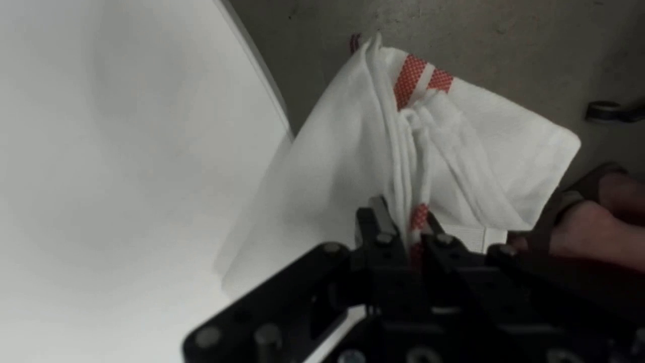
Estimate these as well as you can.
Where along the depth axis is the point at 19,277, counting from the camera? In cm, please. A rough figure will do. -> That's 23 centimetres.
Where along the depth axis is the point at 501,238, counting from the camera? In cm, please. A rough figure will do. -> That's 18 centimetres.
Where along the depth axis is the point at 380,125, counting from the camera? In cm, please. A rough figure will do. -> That's 16 centimetres.
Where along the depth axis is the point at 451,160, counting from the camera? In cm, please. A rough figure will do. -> That's 16 centimetres.
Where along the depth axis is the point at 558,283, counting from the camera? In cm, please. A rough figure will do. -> That's 11 centimetres.
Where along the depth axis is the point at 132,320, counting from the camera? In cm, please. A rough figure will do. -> That's 25 centimetres.
